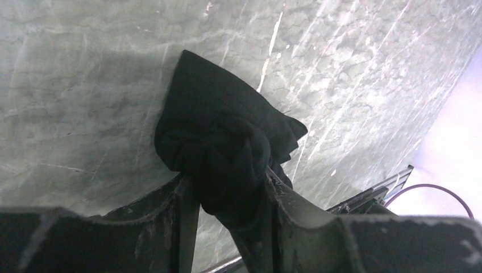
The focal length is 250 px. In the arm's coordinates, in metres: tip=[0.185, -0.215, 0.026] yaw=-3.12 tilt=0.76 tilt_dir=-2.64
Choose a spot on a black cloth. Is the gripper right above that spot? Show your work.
Black cloth: at (225, 136)
Spot straight below the gripper: (230, 166)
Gap right in the picture ≈ -0.007 m
Gap up in the picture ≈ 0.027 m
Picture right, in the arm's axes = (cos(yaw), sin(yaw)) = (cos(-3.12), sin(-3.12)) = (-1.000, -0.022)
Picture up, in the arm's axes = (-sin(yaw), cos(yaw)) = (0.022, -1.000)
Move = gap right × picture right + gap up × picture up = -0.007 × (-1.000, -0.022) + 0.027 × (0.022, -1.000) = (0.008, -0.027) m
New position = tip + move = (0.185, -0.215) + (0.008, -0.027) = (0.193, -0.242) m
Length of the move = √(0.008² + (-0.027)²) = 0.028 m
Lined up (within 0.02 m)? 0.028 ≥ 0.02, so no
